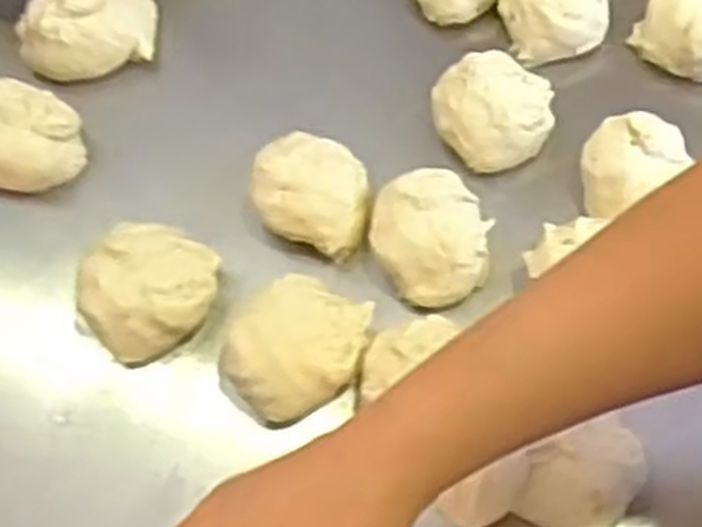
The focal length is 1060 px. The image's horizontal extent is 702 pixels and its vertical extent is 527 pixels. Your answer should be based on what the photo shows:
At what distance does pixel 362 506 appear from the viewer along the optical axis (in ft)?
1.24

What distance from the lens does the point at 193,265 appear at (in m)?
0.61

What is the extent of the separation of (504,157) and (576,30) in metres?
0.10

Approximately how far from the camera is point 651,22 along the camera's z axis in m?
0.64

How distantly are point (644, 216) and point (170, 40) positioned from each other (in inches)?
17.01

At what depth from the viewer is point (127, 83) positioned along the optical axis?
710mm

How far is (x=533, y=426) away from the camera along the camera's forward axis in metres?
0.38

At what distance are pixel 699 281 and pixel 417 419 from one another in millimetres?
111

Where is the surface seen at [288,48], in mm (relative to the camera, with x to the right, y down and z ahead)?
(-38, -142, 725)

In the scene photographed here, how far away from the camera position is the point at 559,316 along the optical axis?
1.225 feet

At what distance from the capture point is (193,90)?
0.71 m

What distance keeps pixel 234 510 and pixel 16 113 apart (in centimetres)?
34.8

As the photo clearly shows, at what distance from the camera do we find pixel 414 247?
58.6 centimetres

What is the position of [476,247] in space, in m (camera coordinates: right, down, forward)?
(0.071, -0.009, 0.598)

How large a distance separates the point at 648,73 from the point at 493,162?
0.407 ft

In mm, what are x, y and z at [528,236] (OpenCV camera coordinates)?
(106, -16, 629)

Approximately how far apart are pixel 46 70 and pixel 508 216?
0.30m

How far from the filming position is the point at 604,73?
25.81 inches
